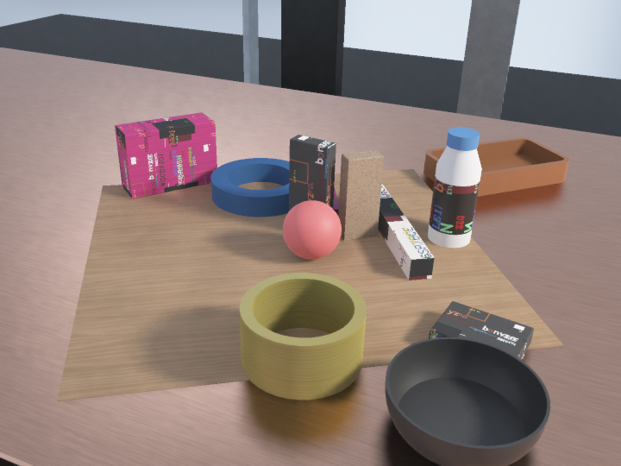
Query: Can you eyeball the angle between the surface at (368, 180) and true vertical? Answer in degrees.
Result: 0
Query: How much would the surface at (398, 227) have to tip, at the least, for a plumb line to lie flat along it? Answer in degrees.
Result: 90
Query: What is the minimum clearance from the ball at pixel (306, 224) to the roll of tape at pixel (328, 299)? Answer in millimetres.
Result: 82
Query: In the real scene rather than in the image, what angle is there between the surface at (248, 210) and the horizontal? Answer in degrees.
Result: 90
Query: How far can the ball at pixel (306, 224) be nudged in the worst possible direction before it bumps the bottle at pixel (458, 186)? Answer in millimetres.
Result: 100
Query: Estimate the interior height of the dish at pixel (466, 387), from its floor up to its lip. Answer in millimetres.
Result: 29
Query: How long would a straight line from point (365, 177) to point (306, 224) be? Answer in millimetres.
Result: 85
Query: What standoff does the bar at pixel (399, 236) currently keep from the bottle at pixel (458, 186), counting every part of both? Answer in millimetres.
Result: 24
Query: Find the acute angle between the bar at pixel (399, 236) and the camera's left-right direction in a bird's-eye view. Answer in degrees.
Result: 79
